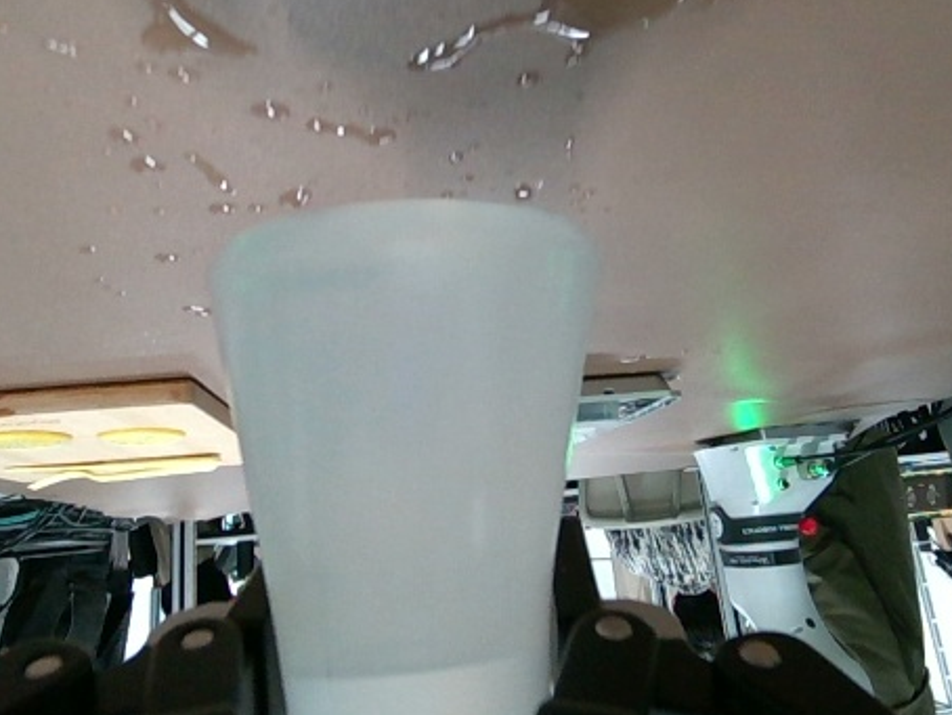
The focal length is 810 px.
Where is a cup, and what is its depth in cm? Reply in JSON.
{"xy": [403, 338], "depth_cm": 11.9}
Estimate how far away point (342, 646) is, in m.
0.12
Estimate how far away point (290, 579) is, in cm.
12.5
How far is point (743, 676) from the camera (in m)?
0.10
